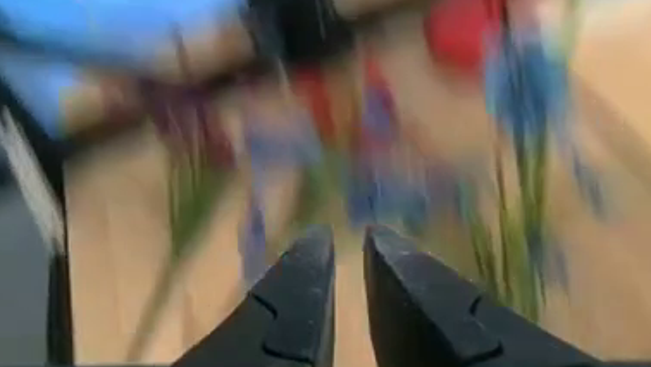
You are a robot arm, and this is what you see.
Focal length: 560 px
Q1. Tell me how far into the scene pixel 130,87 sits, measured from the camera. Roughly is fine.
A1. Around 70 centimeters

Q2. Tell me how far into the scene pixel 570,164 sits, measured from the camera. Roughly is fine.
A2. Around 55 centimeters

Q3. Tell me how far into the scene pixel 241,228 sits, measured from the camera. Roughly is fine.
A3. Around 59 centimeters

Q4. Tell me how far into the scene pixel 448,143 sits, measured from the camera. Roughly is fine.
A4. Around 59 centimeters

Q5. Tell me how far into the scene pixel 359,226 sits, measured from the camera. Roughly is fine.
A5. Around 56 centimeters

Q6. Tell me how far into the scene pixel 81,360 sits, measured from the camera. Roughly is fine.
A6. Around 54 centimeters

